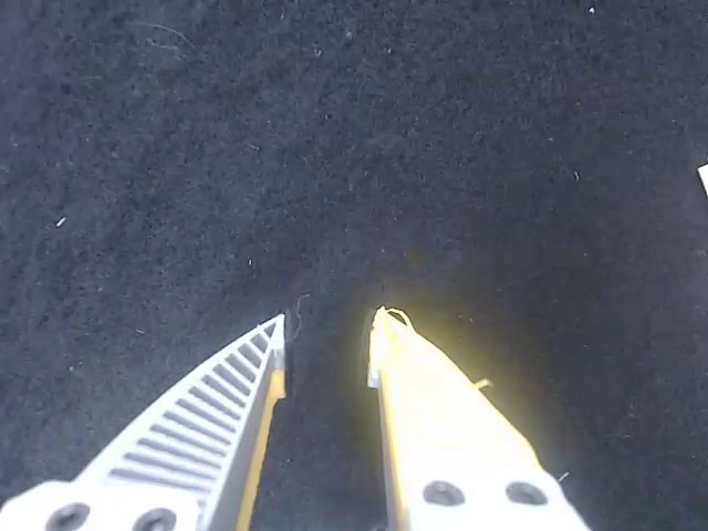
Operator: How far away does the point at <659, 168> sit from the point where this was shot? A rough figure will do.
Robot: 17 cm
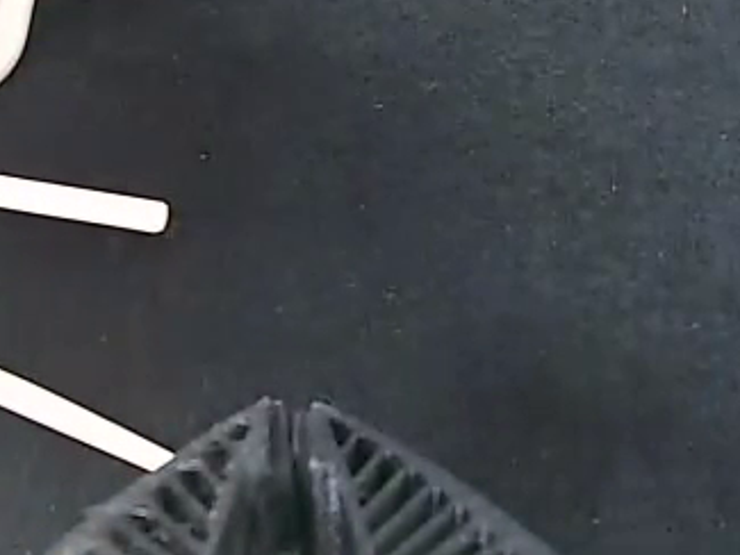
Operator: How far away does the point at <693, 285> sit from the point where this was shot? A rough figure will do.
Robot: 19 cm
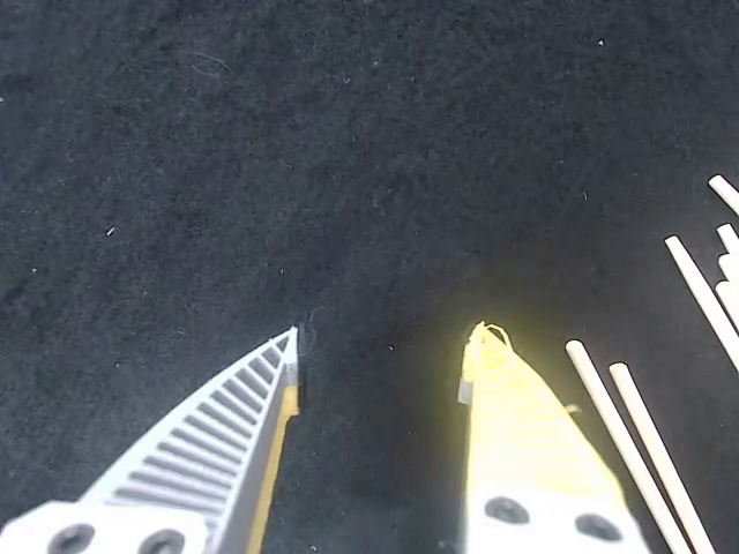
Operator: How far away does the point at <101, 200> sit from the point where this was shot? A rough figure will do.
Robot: 17 cm
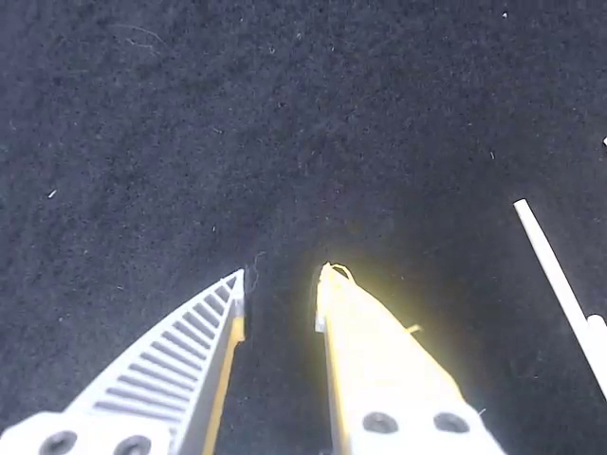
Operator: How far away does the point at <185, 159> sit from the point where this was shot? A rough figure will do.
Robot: 16 cm
